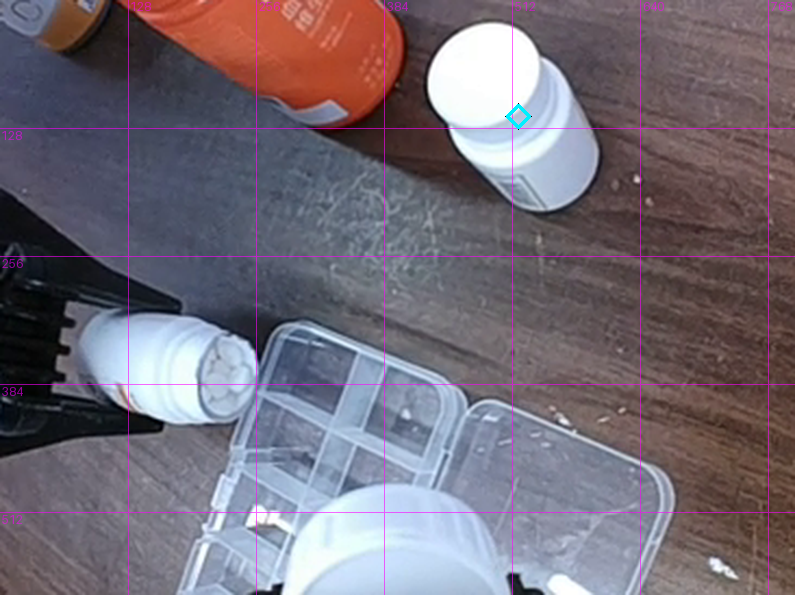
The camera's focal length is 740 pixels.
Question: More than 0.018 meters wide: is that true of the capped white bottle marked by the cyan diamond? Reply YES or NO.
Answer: YES

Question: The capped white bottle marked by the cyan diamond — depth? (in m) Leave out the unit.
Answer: 0.168

